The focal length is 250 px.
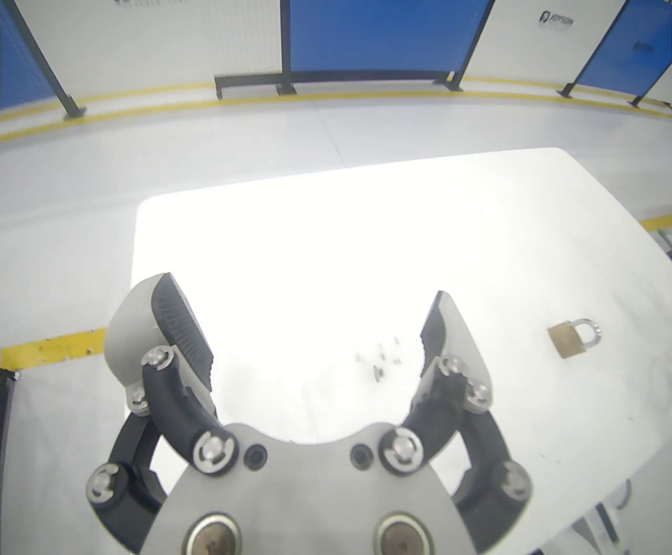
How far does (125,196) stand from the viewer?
1.225 meters

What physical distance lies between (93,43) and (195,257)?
200.1 cm

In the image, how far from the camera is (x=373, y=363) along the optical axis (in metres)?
0.303

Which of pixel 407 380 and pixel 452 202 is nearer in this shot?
pixel 407 380

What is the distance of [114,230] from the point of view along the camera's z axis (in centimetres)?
112.8

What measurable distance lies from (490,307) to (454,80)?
2.540 metres

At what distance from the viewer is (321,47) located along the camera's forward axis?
161.4 centimetres

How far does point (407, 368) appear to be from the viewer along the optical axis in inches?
11.99

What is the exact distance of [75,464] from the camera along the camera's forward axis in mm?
723

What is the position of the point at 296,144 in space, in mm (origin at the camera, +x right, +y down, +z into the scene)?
(-127, -825, 1514)

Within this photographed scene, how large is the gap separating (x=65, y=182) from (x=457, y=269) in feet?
6.109

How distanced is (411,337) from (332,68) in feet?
7.028

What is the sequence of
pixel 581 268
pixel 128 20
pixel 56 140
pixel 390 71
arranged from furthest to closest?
pixel 390 71, pixel 56 140, pixel 128 20, pixel 581 268

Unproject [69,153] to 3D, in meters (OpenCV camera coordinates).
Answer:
(-1.454, -0.739, 1.348)

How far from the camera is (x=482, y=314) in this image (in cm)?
35.2

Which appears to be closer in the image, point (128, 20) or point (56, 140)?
point (128, 20)

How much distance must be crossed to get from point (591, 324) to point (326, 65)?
2.133 m

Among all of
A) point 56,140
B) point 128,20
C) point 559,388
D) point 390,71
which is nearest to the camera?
point 559,388

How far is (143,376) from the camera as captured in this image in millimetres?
79

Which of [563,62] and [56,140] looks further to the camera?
[563,62]

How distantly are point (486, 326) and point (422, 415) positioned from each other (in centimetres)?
34.1

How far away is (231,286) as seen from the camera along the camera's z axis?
0.339 meters

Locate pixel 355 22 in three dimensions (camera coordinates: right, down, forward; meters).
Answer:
(0.245, -1.678, 1.529)
